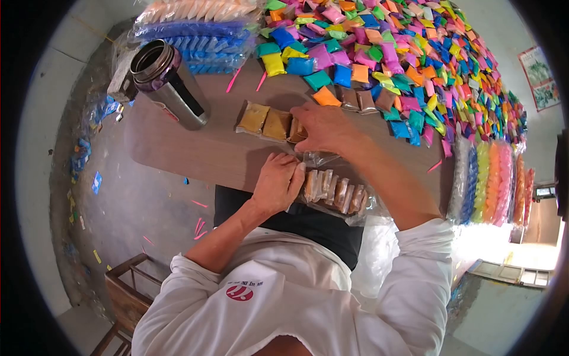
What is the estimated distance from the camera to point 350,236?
479 mm

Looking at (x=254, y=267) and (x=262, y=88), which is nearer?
(x=254, y=267)

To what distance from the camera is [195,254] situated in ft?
0.98

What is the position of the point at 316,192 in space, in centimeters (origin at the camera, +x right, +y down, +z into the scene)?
(4.1, 3.0, 31.4)

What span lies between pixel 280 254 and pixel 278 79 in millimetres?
392

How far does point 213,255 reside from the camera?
11.98 inches

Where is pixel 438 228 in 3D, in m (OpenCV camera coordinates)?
(0.212, 0.078, 0.195)

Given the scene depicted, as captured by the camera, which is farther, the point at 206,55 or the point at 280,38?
the point at 280,38

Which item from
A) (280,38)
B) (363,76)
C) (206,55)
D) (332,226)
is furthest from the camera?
(332,226)

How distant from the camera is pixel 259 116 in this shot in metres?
0.36

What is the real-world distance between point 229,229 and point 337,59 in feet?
1.57

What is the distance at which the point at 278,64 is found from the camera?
371 mm

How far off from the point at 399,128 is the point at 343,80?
200 millimetres

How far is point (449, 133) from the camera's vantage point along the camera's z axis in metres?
0.44

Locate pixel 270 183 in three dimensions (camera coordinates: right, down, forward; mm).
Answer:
(-39, 15, 311)

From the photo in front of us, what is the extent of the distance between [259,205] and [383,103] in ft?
1.27

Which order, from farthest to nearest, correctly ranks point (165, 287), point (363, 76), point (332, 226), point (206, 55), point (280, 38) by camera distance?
1. point (332, 226)
2. point (363, 76)
3. point (280, 38)
4. point (206, 55)
5. point (165, 287)

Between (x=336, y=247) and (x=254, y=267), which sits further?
(x=336, y=247)

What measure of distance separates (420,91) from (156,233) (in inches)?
57.32

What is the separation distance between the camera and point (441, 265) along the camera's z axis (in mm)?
166

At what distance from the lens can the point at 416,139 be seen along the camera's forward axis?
43.1 cm

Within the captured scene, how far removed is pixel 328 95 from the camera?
1.258 ft

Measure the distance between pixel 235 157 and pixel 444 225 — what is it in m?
0.40
